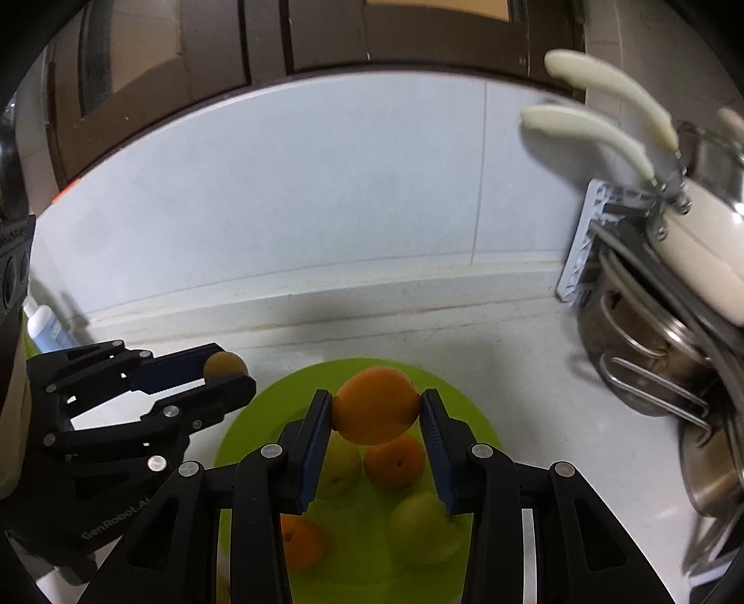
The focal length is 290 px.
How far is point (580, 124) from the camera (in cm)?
14.7
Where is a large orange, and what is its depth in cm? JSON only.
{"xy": [378, 403], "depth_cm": 10.7}
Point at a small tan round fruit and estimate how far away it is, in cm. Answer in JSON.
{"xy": [223, 364], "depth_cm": 13.5}
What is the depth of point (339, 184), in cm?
23.4
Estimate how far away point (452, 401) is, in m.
0.22
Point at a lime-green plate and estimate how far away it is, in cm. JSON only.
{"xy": [352, 515], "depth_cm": 16.8}
